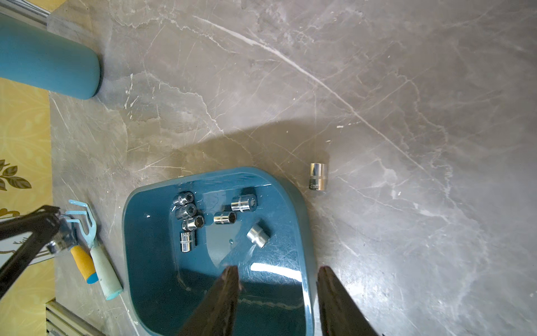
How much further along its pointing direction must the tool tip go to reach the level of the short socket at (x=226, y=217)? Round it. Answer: roughly 13 cm
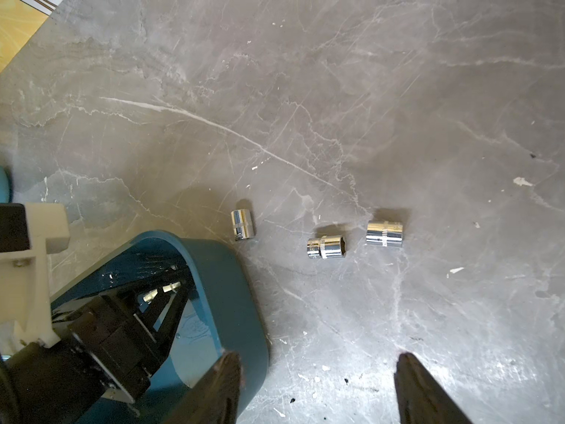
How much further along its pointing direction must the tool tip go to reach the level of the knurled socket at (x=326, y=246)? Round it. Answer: roughly 11 cm
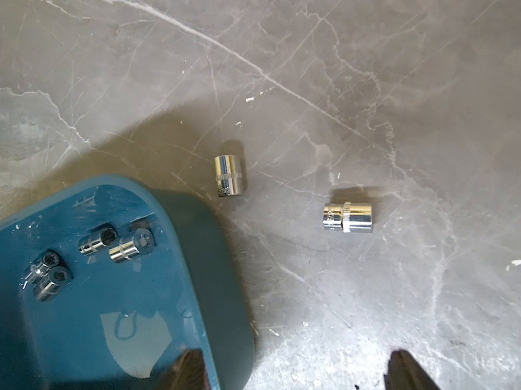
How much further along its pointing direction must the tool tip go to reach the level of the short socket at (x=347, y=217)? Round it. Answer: roughly 9 cm
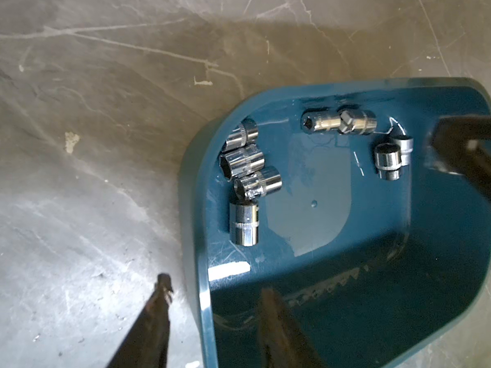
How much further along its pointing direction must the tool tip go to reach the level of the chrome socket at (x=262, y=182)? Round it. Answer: roughly 9 cm
